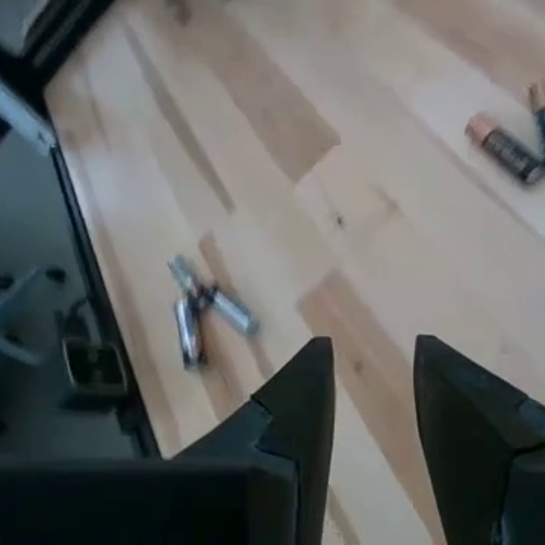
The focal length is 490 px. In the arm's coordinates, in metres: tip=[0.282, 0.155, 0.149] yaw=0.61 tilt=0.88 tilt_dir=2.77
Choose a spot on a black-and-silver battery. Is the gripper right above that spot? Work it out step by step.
Black-and-silver battery: at (544, 90)
Where the gripper would land: (525, 407)
Error right in the picture ≈ 0.032 m
Error up in the picture ≈ 0.161 m
Picture right, in the arm's axes = (cos(yaw), sin(yaw)) = (cos(0.61), sin(0.61)) = (0.820, 0.573)
Picture up, in the arm's axes = (-sin(yaw), cos(yaw)) = (-0.573, 0.820)
Move = error right · picture right + error up · picture up = 0.032 · (0.820, 0.573) + 0.161 · (-0.573, 0.820) = (-0.066, 0.150) m
Goal = tip + move = (0.282, 0.155) + (-0.066, 0.150) = (0.216, 0.305) m
Length of the move = √((-0.066)² + 0.150²) = 0.164 m
Lined up (within 0.02 m)? 0.164 ≥ 0.02, so no
